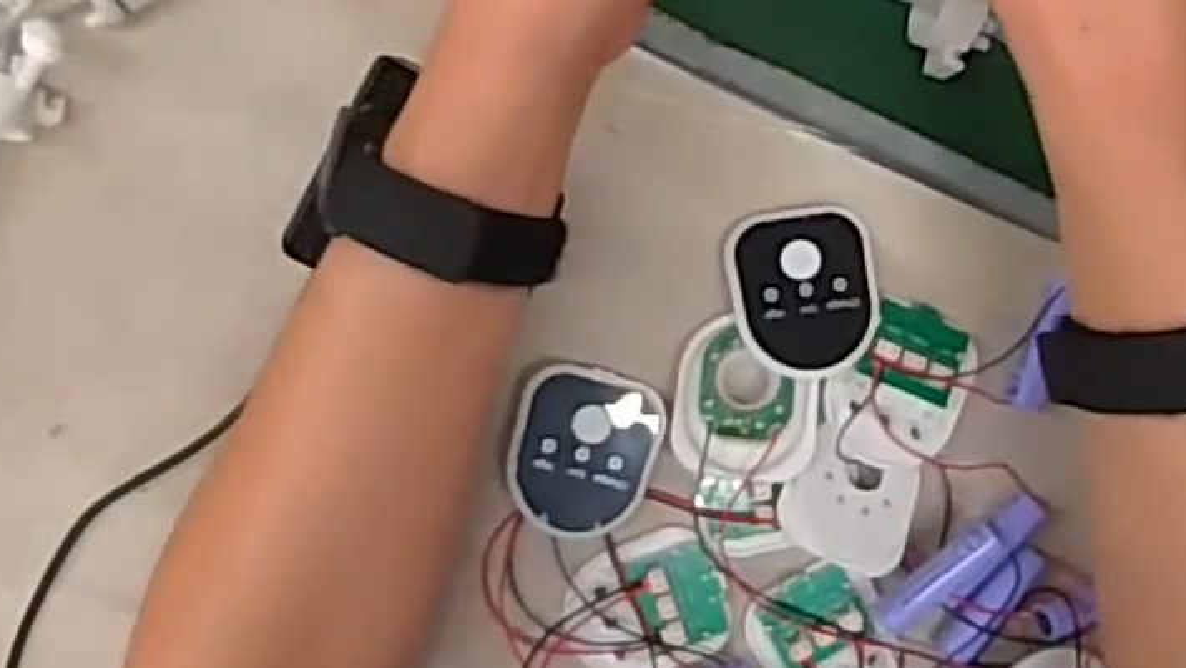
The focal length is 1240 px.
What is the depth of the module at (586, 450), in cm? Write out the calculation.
Edges: (581, 364), (581, 542)
Real span ≈ 6.1 cm
Apparent span = 542 − 364 = 178 px
Depth = focal length × real span ÷ apparent span = 1240 × 6.1 ÷ 178 = 42.5 cm
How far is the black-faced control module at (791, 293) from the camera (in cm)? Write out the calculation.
Edges: (801, 207), (801, 379)
Real span ≈ 5.8 cm
Apparent span = 379 − 207 = 172 px
Depth = focal length × real span ÷ apparent span = 1240 × 5.8 ÷ 172 = 41.8 cm
